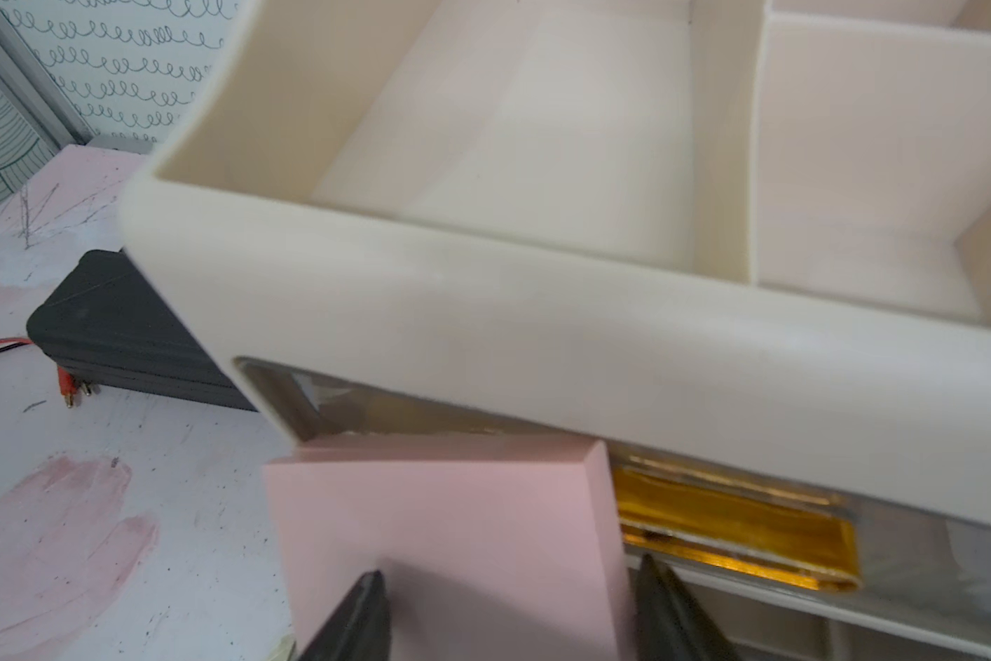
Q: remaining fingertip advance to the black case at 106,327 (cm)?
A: 18.9 cm
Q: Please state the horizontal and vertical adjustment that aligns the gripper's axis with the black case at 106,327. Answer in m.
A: 0.245 m to the left, 0.040 m down
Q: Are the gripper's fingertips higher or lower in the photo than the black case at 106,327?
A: lower
